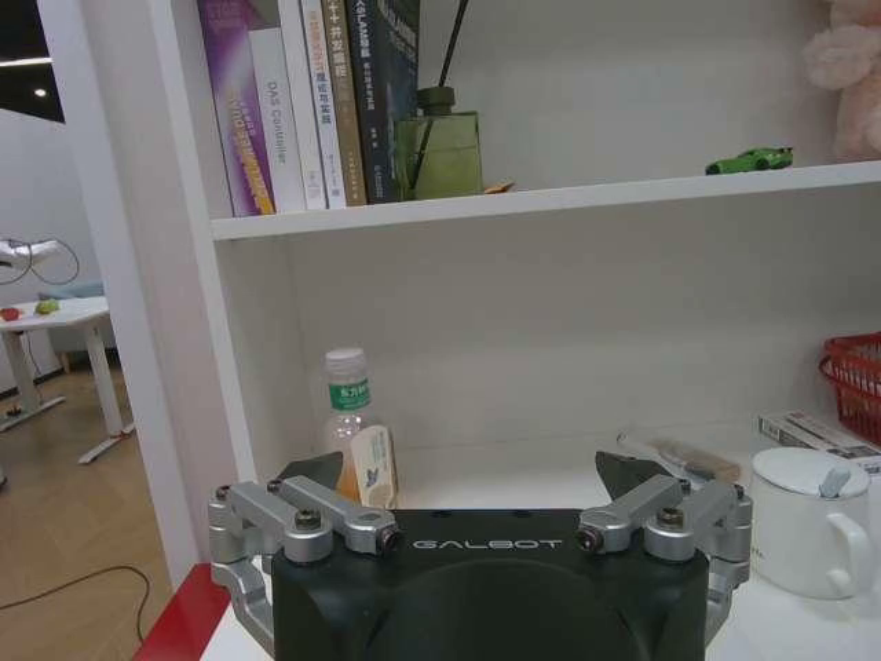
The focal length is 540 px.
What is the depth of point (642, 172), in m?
0.705
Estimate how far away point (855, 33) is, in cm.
57.4
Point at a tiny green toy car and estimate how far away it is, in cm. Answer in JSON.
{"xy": [766, 157], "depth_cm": 54.0}
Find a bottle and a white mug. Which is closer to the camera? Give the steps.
Bottle: at (353, 413), depth ≈ 55.3 cm
White mug: at (812, 543), depth ≈ 42.9 cm
Depths: 42.9 < 55.3
Closer to the camera: white mug
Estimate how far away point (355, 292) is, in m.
0.740
